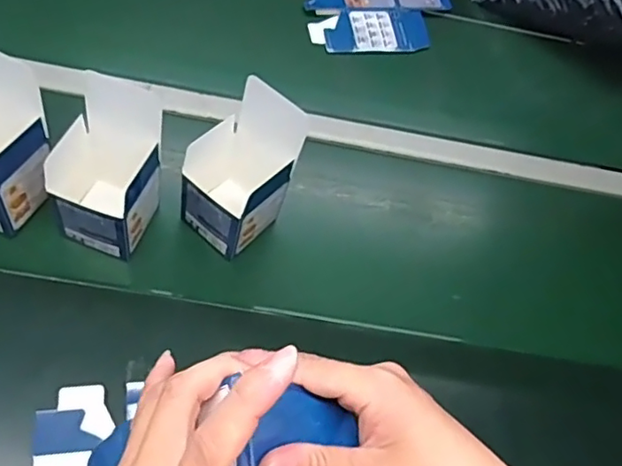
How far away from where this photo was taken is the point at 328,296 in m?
0.69

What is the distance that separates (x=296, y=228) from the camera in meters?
0.70

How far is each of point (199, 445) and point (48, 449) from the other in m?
0.39

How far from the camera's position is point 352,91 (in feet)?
2.65

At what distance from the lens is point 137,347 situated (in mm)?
585

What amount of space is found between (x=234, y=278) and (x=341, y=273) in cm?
13.1

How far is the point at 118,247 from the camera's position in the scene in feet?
2.00

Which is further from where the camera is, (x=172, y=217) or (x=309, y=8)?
(x=309, y=8)

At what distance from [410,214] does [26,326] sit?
1.482 ft

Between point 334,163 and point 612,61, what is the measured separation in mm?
513

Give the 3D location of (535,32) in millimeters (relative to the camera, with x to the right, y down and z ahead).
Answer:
(354, -320, 922)

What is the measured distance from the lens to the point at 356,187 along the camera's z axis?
0.73 metres

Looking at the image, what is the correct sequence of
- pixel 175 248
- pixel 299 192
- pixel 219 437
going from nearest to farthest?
pixel 219 437 < pixel 175 248 < pixel 299 192

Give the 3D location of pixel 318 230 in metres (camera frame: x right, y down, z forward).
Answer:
(0.007, -0.004, 0.711)

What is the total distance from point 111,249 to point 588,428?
21.97 inches

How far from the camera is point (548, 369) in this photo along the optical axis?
2.229 feet

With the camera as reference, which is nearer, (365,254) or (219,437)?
(219,437)

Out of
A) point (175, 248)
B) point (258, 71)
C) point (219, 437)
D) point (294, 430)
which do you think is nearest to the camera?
point (219, 437)

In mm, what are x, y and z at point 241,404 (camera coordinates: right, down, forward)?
(-26, 61, 213)

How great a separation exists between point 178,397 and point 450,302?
50.3 cm

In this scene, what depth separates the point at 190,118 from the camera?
0.73 metres

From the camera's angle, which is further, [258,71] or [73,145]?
[258,71]

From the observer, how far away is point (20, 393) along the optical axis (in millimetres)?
544
